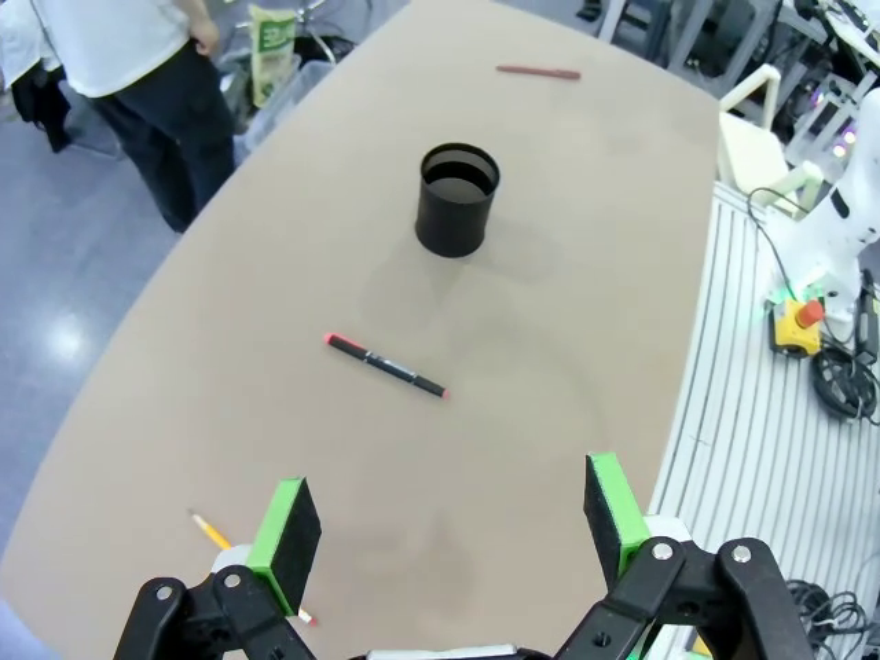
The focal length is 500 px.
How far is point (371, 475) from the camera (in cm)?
45.9
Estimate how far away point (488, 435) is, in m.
0.486
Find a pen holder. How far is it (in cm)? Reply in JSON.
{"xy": [459, 175], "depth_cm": 52.9}
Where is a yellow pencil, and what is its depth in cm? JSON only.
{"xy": [200, 521], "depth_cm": 41.5}
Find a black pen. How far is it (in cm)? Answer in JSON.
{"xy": [332, 337], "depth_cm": 49.9}
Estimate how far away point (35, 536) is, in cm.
37.9
